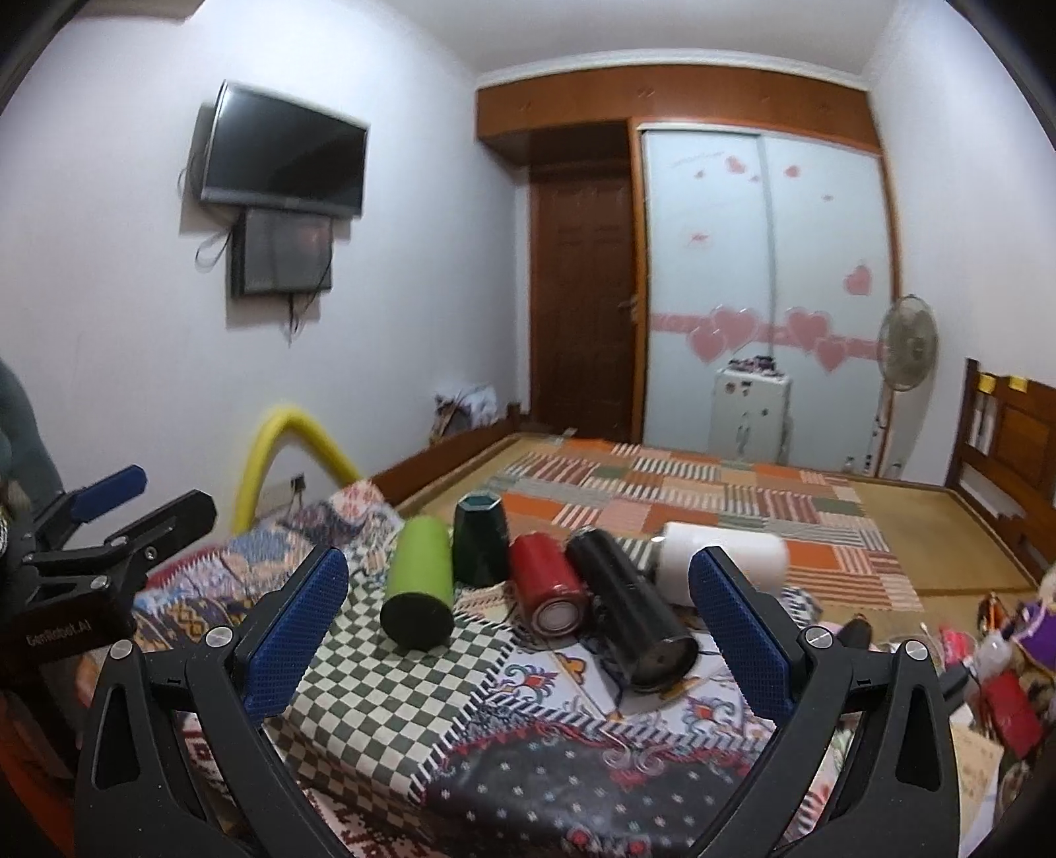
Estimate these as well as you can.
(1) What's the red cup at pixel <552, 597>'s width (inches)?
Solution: 2.2 in
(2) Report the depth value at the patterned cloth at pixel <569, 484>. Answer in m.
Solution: 1.158 m
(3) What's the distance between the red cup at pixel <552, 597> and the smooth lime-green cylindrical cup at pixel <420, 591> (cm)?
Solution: 11.0 cm
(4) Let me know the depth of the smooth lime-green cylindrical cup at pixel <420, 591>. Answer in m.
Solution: 0.312 m
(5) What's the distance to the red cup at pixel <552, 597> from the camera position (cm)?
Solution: 32.6 cm
